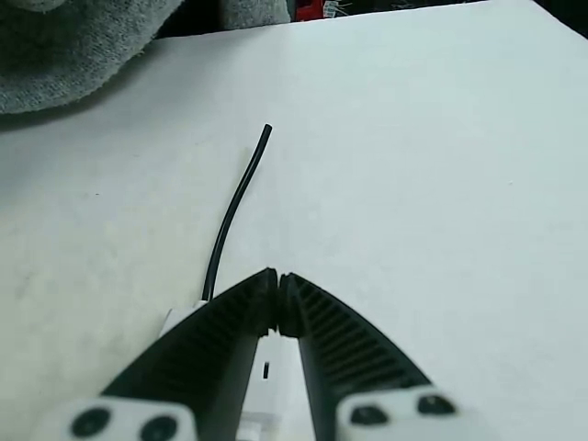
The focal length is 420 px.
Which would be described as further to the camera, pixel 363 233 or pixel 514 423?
pixel 363 233

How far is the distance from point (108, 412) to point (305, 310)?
0.178 feet

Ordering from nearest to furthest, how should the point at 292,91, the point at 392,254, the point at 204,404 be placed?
the point at 204,404
the point at 392,254
the point at 292,91

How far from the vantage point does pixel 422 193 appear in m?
0.256

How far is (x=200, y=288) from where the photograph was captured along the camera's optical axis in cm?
21.4

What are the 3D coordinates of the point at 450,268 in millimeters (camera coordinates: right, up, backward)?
(87, -29, -226)

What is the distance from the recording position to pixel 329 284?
21.9 cm

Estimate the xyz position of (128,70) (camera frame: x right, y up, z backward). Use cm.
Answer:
(-12.5, 11.3, -32.7)

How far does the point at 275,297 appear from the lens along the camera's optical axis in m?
0.127

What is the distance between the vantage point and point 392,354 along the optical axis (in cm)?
9.3

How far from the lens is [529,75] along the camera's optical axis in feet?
1.073

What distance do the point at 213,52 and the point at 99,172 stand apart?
143 mm

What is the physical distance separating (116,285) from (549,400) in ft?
0.698

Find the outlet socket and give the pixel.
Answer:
[262,349]

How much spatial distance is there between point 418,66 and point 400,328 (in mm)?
220

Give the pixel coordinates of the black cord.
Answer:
(234, 207)

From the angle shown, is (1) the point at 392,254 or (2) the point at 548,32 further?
(2) the point at 548,32

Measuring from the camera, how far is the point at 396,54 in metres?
0.342

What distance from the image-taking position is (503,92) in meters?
0.315
